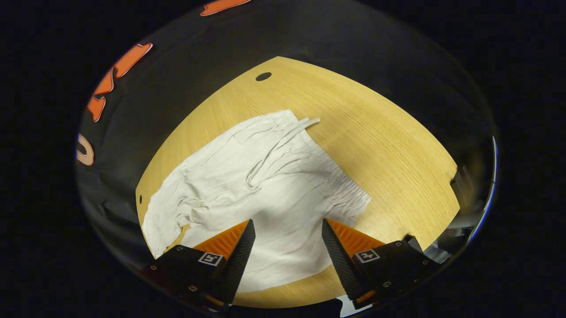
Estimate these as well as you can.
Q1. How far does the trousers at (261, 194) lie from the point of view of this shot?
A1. 19.7 cm

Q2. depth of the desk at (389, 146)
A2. 17.6 cm

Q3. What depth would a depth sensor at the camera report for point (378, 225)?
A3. 14.2 cm

